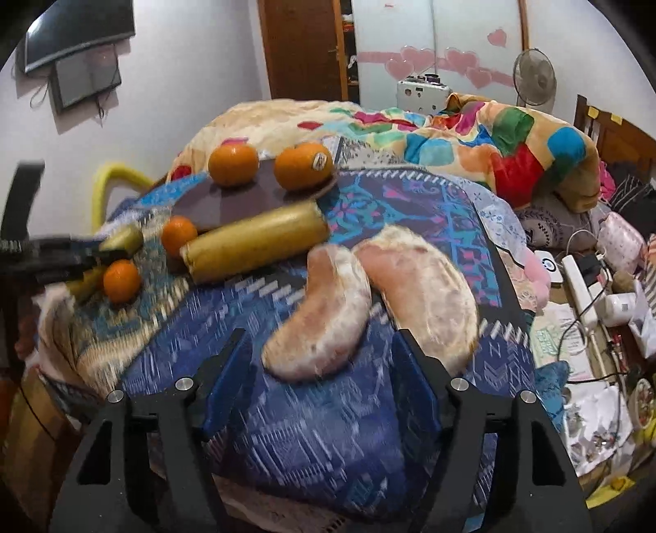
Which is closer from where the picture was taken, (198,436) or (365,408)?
(198,436)

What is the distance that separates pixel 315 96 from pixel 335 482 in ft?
9.32

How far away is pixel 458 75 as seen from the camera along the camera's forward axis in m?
1.27

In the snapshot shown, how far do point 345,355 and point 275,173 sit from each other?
0.666 feet

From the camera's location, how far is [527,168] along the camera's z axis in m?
0.37

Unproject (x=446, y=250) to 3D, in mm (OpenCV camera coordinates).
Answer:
(98, -17, 180)

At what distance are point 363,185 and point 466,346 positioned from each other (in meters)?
0.22

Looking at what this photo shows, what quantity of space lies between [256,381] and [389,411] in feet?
0.22

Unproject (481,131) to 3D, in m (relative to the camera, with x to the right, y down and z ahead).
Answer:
(0.457, -0.400, 0.531)

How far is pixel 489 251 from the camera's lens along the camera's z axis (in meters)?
0.17

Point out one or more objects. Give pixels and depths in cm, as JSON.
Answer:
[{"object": "peeled pomelo wedge", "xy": [323, 315], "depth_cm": 12.7}]

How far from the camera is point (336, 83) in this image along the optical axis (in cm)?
202.6

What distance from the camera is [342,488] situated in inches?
3.07

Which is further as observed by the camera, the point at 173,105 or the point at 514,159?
the point at 173,105

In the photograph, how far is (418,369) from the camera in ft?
0.27

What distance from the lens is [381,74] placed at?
58.12 inches

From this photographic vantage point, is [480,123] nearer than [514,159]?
No

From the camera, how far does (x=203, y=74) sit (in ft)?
4.46
